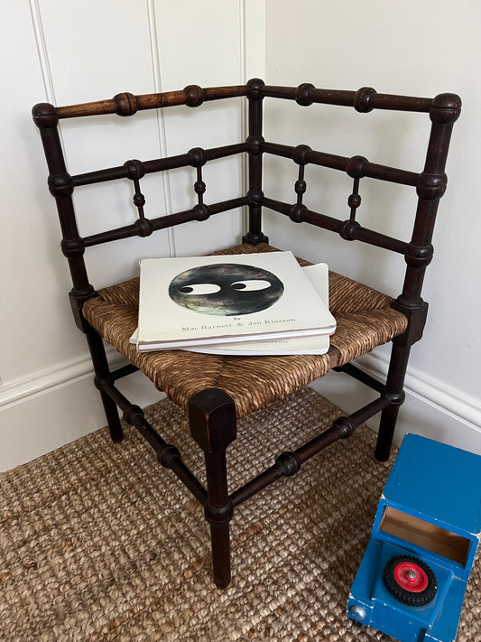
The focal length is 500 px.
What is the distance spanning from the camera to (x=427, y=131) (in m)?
0.69

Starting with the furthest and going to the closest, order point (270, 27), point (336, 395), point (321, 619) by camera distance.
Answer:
point (336, 395) → point (270, 27) → point (321, 619)

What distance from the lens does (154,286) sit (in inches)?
27.8

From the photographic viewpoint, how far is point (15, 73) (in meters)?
0.67

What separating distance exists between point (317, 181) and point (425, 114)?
22 centimetres

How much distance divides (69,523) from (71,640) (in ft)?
0.61

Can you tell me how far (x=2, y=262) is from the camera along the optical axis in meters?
0.76

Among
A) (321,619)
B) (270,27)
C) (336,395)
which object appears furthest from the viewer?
(336,395)

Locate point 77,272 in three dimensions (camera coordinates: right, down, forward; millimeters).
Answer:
(-245, -73, 744)

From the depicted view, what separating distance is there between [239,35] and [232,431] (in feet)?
2.20

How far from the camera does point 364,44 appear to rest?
2.39ft

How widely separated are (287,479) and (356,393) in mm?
226

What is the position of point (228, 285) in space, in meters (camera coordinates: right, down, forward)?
(-0.02, -0.05, 0.70)

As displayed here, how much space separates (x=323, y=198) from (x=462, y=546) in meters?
0.57

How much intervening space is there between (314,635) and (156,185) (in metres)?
0.71

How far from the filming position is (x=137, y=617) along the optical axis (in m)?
0.67

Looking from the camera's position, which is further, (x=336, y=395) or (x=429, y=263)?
(x=336, y=395)

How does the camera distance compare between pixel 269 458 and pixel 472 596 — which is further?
pixel 269 458

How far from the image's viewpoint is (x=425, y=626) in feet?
1.87

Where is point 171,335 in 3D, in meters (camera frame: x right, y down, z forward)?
(-0.08, 0.02, 0.60)

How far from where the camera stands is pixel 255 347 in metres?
0.60

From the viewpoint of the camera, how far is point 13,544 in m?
0.76

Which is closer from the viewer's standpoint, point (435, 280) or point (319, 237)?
point (435, 280)
